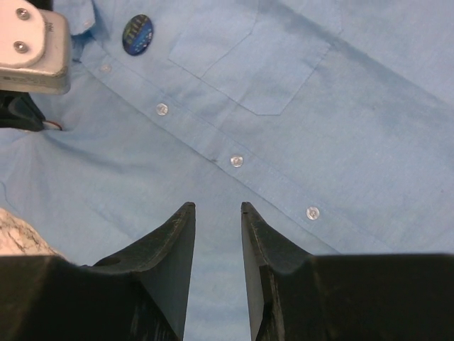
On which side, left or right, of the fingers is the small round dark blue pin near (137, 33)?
left

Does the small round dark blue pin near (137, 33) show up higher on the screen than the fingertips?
yes

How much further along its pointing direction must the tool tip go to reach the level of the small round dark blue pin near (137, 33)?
0.220 m

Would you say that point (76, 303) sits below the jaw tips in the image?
yes

